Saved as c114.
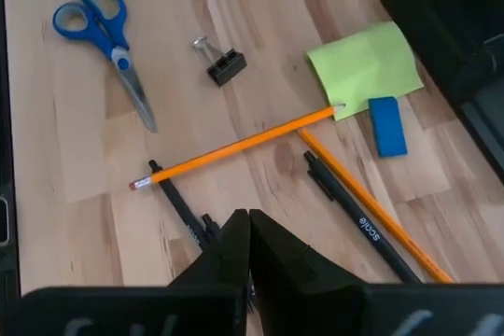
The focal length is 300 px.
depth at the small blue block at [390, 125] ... 23.5cm
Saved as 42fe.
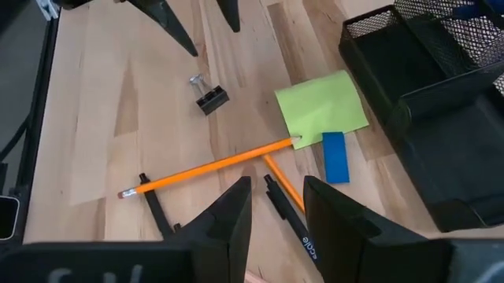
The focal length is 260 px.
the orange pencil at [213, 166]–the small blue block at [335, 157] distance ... 11.5cm
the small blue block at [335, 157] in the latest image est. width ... 2.0cm
